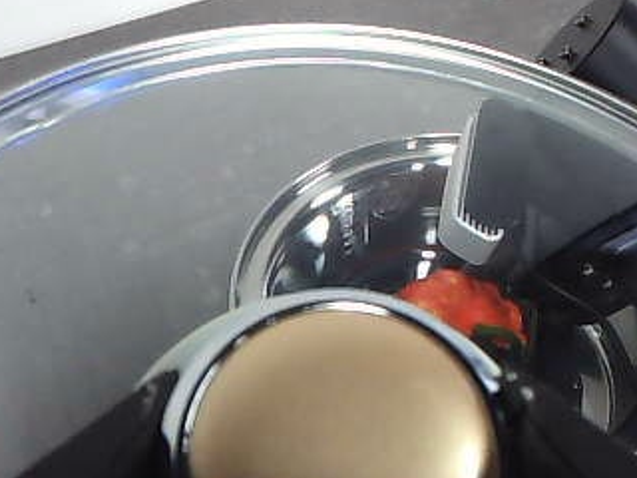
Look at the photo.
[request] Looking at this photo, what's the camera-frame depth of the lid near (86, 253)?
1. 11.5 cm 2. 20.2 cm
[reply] 2
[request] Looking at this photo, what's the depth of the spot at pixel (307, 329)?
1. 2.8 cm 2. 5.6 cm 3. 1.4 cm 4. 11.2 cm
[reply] 4
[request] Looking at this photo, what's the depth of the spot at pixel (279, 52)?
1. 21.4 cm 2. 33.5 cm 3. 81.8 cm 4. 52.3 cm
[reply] 1
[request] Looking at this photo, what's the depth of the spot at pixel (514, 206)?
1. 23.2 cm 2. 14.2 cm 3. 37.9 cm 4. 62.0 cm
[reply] 1
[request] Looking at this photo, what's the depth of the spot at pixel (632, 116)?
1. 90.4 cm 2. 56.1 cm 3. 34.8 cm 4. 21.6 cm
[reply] 4
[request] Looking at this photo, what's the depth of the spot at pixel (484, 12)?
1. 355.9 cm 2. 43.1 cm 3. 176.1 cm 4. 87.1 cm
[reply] 4
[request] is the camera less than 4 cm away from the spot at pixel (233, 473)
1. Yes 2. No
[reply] 2
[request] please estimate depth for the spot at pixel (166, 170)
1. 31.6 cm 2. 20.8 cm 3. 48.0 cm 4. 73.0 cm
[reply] 2
